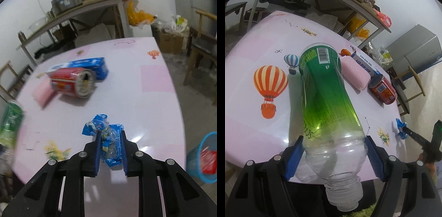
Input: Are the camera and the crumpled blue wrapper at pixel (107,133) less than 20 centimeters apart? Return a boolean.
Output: True
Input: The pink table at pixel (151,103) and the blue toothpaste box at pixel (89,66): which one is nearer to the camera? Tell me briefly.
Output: The pink table is nearer the lens.
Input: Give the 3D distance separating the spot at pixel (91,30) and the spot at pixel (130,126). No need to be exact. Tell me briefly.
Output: 130 centimeters
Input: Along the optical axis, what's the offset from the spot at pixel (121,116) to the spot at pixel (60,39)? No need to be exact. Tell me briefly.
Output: Just about 109 centimeters.
